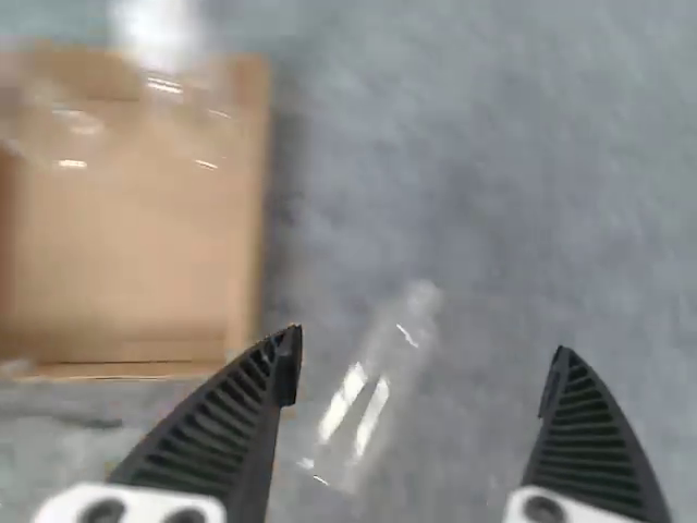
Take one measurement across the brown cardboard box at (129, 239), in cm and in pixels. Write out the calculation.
Real span ≈ 16.3 cm
Endpoints: (123, 376), (137, 78)
Span in pixels = √((137 − 123)² + (376 − 78)²) = 298 px
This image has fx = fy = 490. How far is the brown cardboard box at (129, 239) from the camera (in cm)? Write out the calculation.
Distance = focal length × real span ÷ span in pixels = 490 × 16.3 ÷ 298 = 26.8 cm
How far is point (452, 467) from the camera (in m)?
0.27
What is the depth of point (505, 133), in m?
0.29
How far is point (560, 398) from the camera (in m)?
0.10
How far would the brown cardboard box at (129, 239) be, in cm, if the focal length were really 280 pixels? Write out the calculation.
Distance = focal length × real span ÷ span in pixels = 280 × 16.3 ÷ 298 = 15.3 cm
